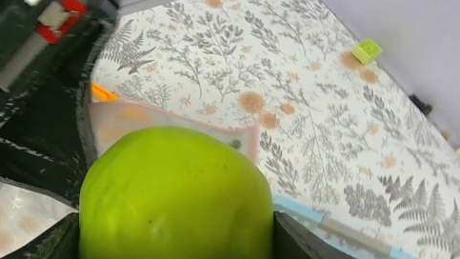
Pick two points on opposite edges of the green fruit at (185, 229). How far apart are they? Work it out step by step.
Real size: about 5.9 cm
Edge pixels: (80, 229), (272, 229)
Size in the image = 272 - 80 = 192 px
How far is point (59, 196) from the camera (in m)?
0.228
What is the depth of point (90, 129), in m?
0.212
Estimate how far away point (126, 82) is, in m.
0.628
